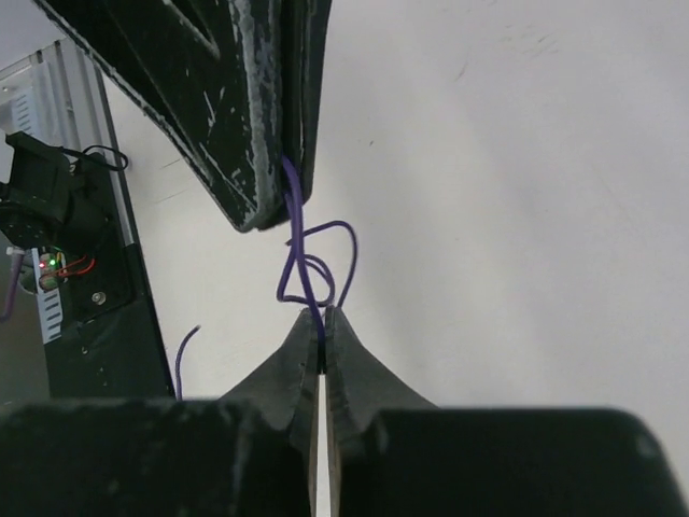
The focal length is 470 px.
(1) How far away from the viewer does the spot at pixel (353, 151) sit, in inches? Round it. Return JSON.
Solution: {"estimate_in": 19}
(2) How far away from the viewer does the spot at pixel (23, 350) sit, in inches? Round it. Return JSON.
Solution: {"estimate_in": 19}
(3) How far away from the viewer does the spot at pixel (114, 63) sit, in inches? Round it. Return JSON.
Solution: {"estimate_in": 4}
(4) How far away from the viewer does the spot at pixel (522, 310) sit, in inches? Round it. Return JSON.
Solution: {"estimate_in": 16}
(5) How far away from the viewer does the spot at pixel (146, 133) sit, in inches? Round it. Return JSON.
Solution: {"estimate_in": 21}
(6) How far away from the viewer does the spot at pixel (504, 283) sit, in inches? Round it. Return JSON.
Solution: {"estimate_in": 16}
